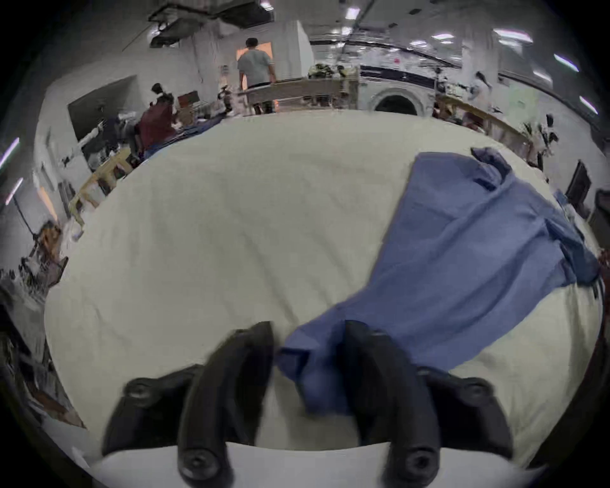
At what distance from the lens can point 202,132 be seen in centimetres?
62.7

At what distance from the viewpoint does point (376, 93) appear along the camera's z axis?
89.0 centimetres

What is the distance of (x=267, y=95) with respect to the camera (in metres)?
1.040

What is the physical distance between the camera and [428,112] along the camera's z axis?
90.4 cm

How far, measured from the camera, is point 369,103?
967 millimetres

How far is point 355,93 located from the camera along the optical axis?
0.940 meters

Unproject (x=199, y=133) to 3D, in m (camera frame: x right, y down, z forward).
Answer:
(-0.466, -0.492, 0.617)

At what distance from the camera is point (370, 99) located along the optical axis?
0.939 m

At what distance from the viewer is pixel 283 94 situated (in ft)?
3.394

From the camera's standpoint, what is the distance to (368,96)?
36.20 inches
